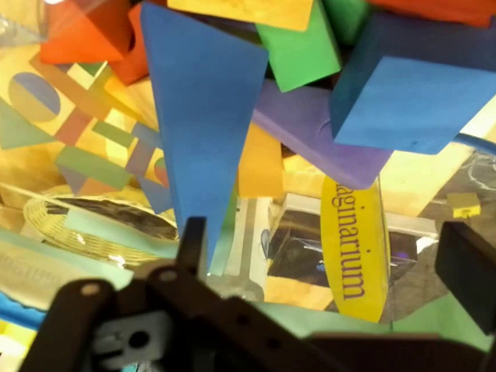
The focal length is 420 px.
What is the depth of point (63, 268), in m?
0.251
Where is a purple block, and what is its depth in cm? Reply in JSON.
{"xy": [290, 114], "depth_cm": 29.3}
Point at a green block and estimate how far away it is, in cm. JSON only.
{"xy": [304, 50], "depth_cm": 23.4}
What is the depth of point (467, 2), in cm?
21.4
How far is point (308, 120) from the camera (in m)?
0.294
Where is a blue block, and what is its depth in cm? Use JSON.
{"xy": [426, 71], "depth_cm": 22.3}
